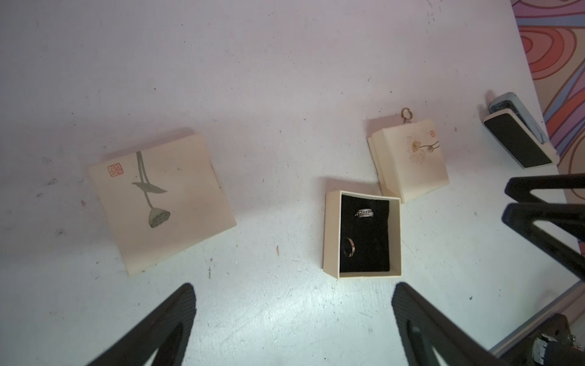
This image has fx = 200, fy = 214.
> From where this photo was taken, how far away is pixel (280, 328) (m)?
about 0.208 m
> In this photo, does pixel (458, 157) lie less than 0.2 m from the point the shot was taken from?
no
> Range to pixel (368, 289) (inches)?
about 9.8 in
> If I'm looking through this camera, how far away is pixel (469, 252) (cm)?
about 31.6 cm
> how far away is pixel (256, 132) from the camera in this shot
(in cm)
about 22.7 cm
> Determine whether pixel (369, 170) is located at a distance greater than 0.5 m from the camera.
no
